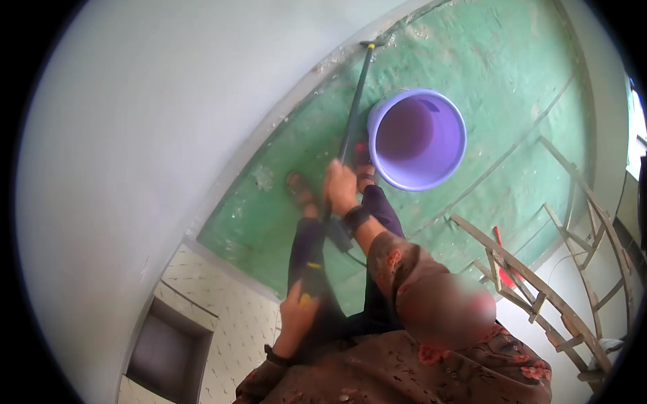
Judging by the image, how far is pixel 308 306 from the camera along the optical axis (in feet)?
1.229

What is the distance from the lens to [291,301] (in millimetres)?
385

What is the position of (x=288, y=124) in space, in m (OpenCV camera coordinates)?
(-0.149, -0.319, 0.823)

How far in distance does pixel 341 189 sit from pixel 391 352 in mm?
309

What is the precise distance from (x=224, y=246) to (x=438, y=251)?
1.417 metres

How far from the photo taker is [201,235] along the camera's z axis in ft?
3.839

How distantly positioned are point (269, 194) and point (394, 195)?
615 millimetres

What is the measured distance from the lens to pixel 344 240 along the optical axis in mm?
397

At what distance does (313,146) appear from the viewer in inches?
34.10

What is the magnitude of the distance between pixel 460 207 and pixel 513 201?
0.468 meters

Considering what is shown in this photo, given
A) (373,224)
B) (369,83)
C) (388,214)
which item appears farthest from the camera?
(369,83)

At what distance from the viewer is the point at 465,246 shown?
1.230 metres

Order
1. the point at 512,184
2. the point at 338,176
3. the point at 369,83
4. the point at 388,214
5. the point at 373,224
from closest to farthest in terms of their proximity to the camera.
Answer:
the point at 373,224 < the point at 338,176 < the point at 388,214 < the point at 369,83 < the point at 512,184

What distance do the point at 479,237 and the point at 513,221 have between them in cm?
63.3

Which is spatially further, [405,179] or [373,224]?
[405,179]

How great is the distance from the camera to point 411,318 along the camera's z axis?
229mm

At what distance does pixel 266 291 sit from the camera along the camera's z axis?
54.67 inches

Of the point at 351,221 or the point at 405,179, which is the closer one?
the point at 351,221

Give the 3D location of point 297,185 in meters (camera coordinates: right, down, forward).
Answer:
(-0.117, -0.077, 0.947)

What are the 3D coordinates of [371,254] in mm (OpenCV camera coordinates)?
(85, 94, 361)

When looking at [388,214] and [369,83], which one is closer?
[388,214]

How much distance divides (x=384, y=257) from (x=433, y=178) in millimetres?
495

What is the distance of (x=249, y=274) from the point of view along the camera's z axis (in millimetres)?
1363
